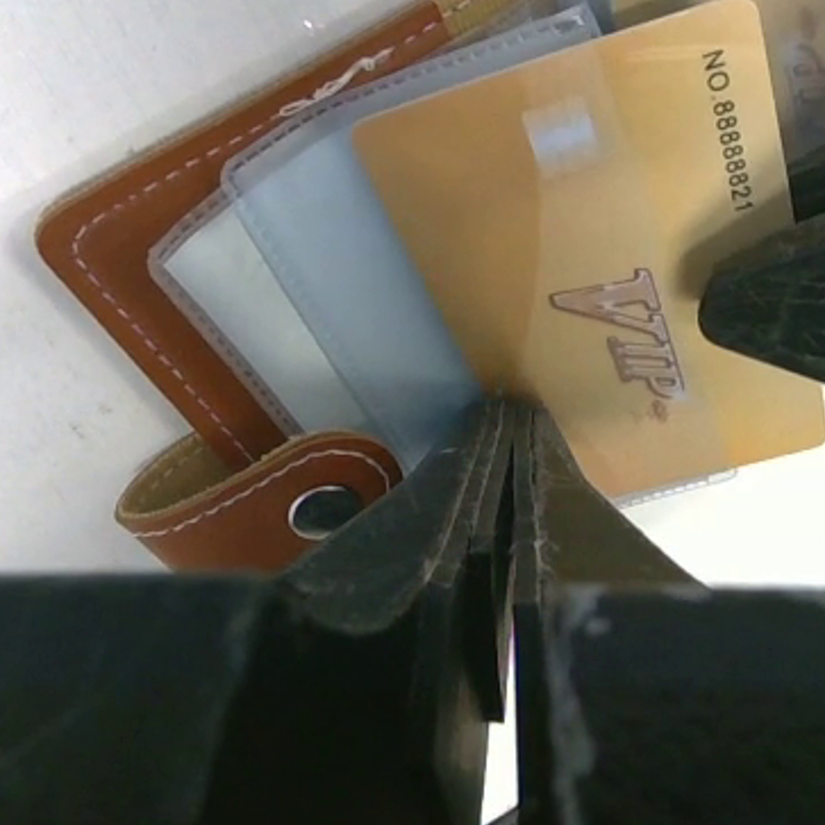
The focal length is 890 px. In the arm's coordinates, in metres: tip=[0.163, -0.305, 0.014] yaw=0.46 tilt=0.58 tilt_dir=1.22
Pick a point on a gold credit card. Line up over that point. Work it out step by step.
Gold credit card: at (567, 194)
Spot straight below the gripper: (506, 400)
Gap right in the picture ≈ 0.004 m
Gap up in the picture ≈ 0.043 m
Picture right, in the arm's axes = (cos(yaw), sin(yaw)) = (cos(0.46), sin(0.46)) = (0.896, 0.444)
Picture up, in the arm's axes = (-sin(yaw), cos(yaw)) = (-0.444, 0.896)
Move = gap right · picture right + gap up · picture up = 0.004 · (0.896, 0.444) + 0.043 · (-0.444, 0.896) = (-0.016, 0.040) m
Target = tip + move = (0.163, -0.305) + (-0.016, 0.040) = (0.147, -0.265) m
Length of the move = √((-0.016)² + 0.040²) = 0.043 m
Lined up before moving (within 0.02 m)? 0.043 ≥ 0.02, so no
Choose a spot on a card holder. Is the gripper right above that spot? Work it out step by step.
Card holder: at (96, 235)
Spot straight below the gripper: (506, 400)
Gap right in the picture ≈ -0.056 m
Gap up in the picture ≈ 0.043 m
Picture right, in the arm's axes = (cos(yaw), sin(yaw)) = (cos(0.46), sin(0.46)) = (0.896, 0.444)
Picture up, in the arm's axes = (-sin(yaw), cos(yaw)) = (-0.444, 0.896)
Move = gap right · picture right + gap up · picture up = -0.056 · (0.896, 0.444) + 0.043 · (-0.444, 0.896) = (-0.069, 0.014) m
Target = tip + move = (0.163, -0.305) + (-0.069, 0.014) = (0.094, -0.291) m
Length of the move = √((-0.069)² + 0.014²) = 0.070 m
Lined up (within 0.02 m)? 0.070 ≥ 0.02, so no
